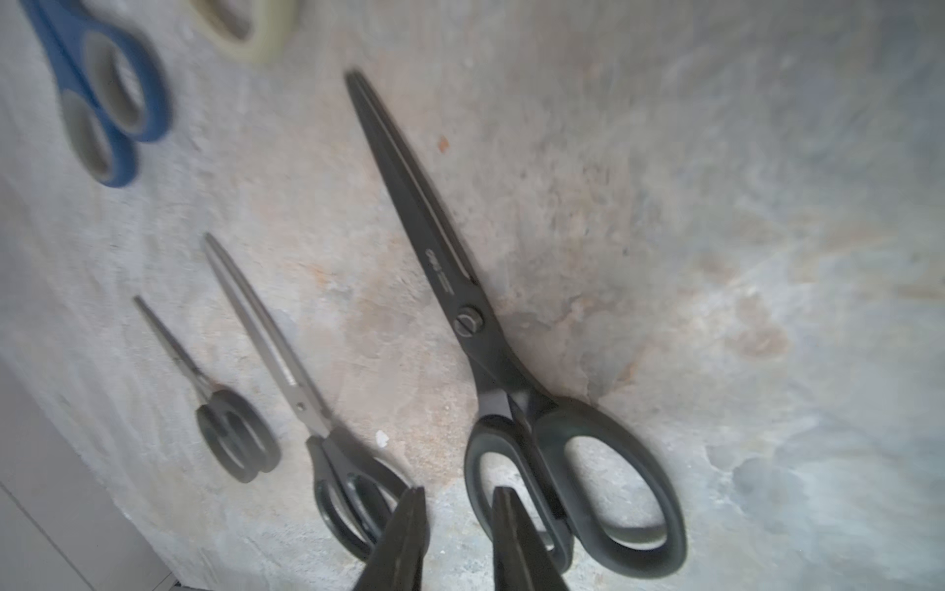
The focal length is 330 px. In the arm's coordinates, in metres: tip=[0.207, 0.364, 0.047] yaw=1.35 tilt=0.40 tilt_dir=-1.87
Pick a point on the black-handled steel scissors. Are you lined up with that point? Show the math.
Black-handled steel scissors: pixel (526, 425)
Going straight down, the gripper lands at: (501, 409)
Gap right in the picture ≈ 0.010 m
Gap up in the picture ≈ -0.003 m
Picture right, in the arm's axes = (cos(yaw), sin(yaw)) = (cos(1.35), sin(1.35)) = (0.219, 0.976)
Picture up, in the arm's axes = (-sin(yaw), cos(yaw)) = (-0.976, 0.219)
Move = gap right × picture right + gap up × picture up = 0.010 × (0.219, 0.976) + (-0.003) × (-0.976, 0.219) = (0.005, 0.009) m
Target = tip + move = (0.207, 0.364) + (0.005, 0.009) = (0.212, 0.373) m
Length of the move = √(0.005² + 0.009²) = 0.010 m
Lined up (within 0.02 m)? 0.010 < 0.02, so yes
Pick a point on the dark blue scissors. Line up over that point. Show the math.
Dark blue scissors: pixel (83, 44)
Going straight down, the gripper lands at: (501, 409)
Gap right in the picture ≈ -0.171 m
Gap up in the picture ≈ 0.117 m
Picture right, in the arm's axes = (cos(yaw), sin(yaw)) = (cos(1.35), sin(1.35)) = (0.219, 0.976)
Picture up, in the arm's axes = (-sin(yaw), cos(yaw)) = (-0.976, 0.219)
Move = gap right × picture right + gap up × picture up = -0.171 × (0.219, 0.976) + 0.117 × (-0.976, 0.219) = (-0.152, -0.141) m
Target = tip + move = (0.207, 0.364) + (-0.152, -0.141) = (0.055, 0.223) m
Length of the move = √((-0.152)² + (-0.141)²) = 0.207 m
Already lined up (within 0.02 m)? 0.207 ≥ 0.02, so no
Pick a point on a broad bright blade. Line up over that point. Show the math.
Broad bright blade: pixel (280, 360)
Going straight down, the gripper lands at: (501, 409)
Gap right in the picture ≈ -0.118 m
Gap up in the picture ≈ -0.010 m (measured parallel to the ground, though from here the point appears above the landing spot)
Picture right, in the arm's axes = (cos(yaw), sin(yaw)) = (cos(1.35), sin(1.35)) = (0.219, 0.976)
Picture up, in the arm's axes = (-sin(yaw), cos(yaw)) = (-0.976, 0.219)
Move = gap right × picture right + gap up × picture up = -0.118 × (0.219, 0.976) + (-0.010) × (-0.976, 0.219) = (-0.016, -0.117) m
Target = tip + move = (0.207, 0.364) + (-0.016, -0.117) = (0.191, 0.247) m
Length of the move = √((-0.016)² + (-0.117)²) = 0.118 m
Already lined up (within 0.02 m)? 0.118 ≥ 0.02, so no
